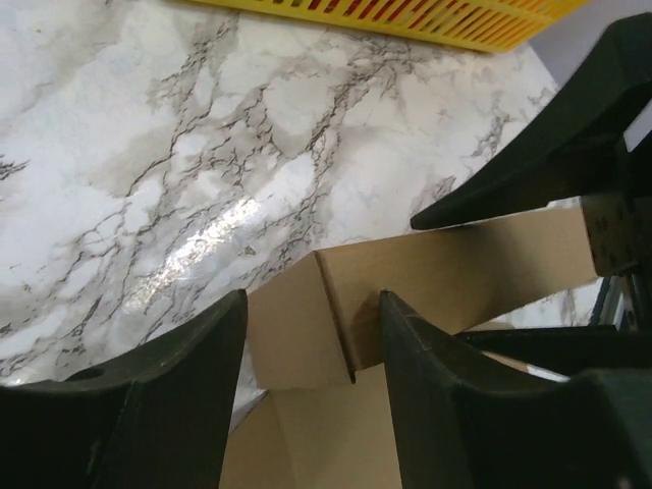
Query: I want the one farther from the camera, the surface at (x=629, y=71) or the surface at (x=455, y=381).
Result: the surface at (x=629, y=71)
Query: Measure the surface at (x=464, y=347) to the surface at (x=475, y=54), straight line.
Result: around 43.6 centimeters
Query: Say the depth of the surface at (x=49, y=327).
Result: around 17.7 centimeters
